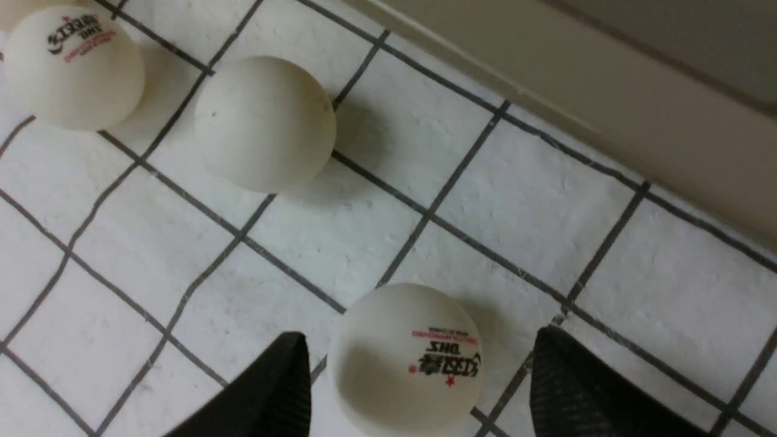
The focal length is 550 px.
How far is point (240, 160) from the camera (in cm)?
15.5
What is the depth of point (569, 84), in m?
0.172
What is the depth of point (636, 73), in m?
0.169
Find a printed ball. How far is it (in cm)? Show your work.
Location: (405, 363)
Endpoints: (328, 360), (483, 360)
Span in pixels = 483 - 328 = 155 px
Physical span: about 3.9 cm
Distance from the camera = focal length * physical span / span in pixels = 550 * 3.9 / 155 = 13.8 cm
